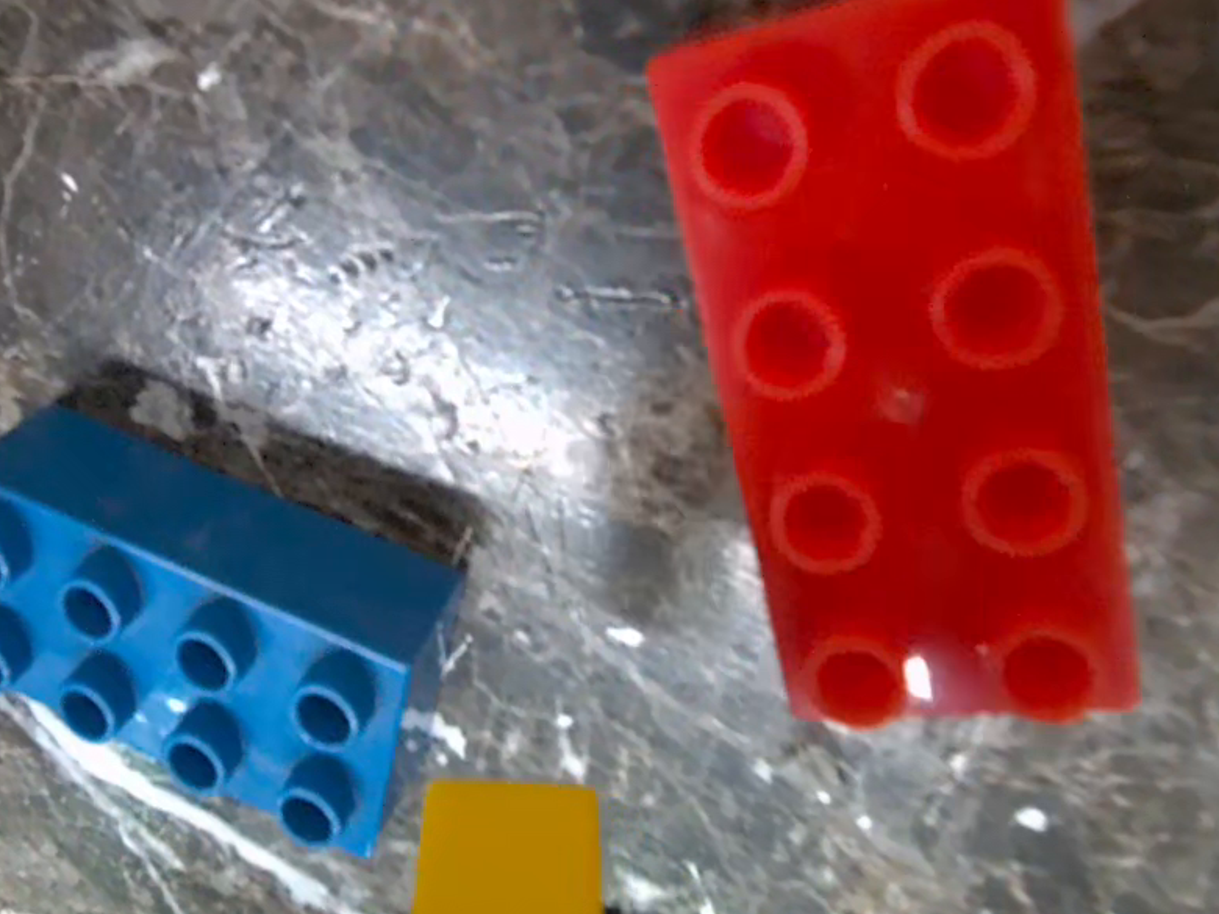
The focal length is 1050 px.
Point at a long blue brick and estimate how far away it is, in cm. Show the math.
Location: (189, 614)
Edge pixels: (127, 747), (237, 482)
Span in the image = √((237 − 127)² + (747 − 482)²) = 287 px
Real span ≈ 3.7 cm
Distance = focal length × real span ÷ span in the image = 1050 × 3.7 ÷ 287 = 13.5 cm
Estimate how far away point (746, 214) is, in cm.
9.0
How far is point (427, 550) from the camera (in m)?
0.14
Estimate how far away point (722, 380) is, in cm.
9.7
